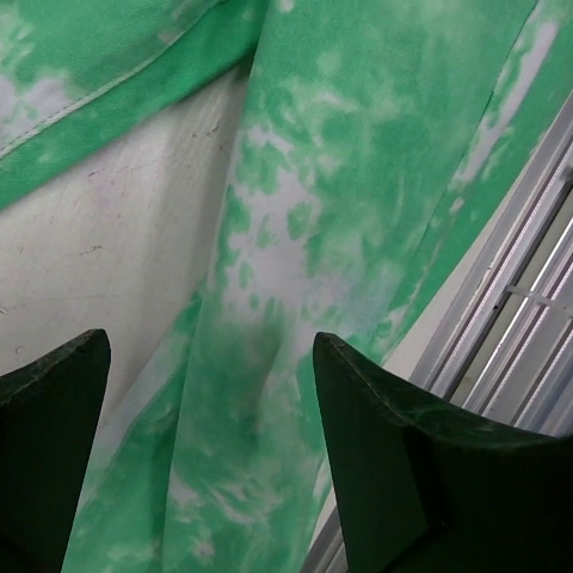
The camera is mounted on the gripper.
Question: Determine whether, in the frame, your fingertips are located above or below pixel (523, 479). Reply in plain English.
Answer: In the frame, the fingertips are above pixel (523, 479).

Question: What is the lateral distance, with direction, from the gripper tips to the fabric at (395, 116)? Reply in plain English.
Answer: I'd say 59 mm right.

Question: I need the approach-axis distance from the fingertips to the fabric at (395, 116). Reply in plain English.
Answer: That'd be 55 mm.

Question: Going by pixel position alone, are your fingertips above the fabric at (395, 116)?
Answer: No.

